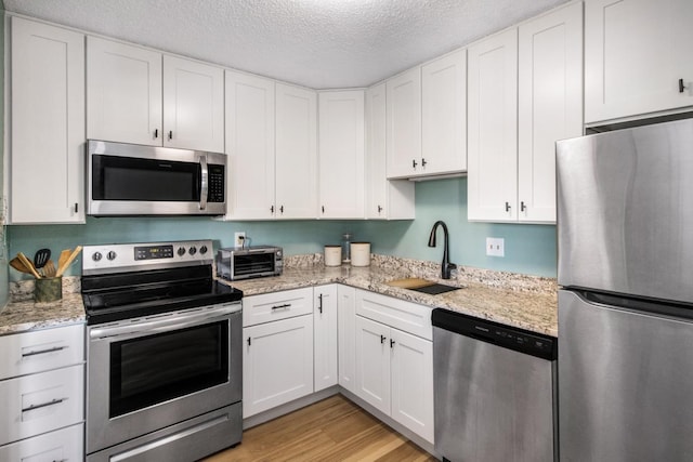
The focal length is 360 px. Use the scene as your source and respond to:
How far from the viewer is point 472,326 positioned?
174cm

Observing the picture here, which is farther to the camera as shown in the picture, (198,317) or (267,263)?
(267,263)

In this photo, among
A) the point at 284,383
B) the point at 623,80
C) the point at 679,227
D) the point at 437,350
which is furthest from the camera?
the point at 284,383

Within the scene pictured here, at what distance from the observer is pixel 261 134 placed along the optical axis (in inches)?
105

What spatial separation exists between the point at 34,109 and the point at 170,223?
94 cm

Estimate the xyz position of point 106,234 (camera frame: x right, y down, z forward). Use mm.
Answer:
(-1508, 20, 2289)

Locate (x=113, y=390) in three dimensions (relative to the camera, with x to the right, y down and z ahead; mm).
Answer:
(-1124, 767, 1755)

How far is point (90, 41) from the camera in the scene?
2.01 meters

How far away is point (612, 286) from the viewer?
1.20 m

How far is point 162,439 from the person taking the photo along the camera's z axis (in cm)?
189

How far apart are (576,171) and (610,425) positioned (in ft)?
2.82

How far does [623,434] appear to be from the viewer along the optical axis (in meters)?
1.18

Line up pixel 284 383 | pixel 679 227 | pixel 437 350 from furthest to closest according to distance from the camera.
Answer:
1. pixel 284 383
2. pixel 437 350
3. pixel 679 227

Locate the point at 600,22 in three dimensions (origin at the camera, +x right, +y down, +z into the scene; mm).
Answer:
(1117, -920, 1603)

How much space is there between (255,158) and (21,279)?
1528mm

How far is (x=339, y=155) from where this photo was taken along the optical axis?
295 cm

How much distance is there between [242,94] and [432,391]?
2270 millimetres

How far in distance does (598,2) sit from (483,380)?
70.0 inches

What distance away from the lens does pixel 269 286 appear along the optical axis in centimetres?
234

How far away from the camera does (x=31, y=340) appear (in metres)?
1.60

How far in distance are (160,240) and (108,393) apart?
1.02 metres

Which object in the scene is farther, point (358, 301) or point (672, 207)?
point (358, 301)

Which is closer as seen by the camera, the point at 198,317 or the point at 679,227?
the point at 679,227
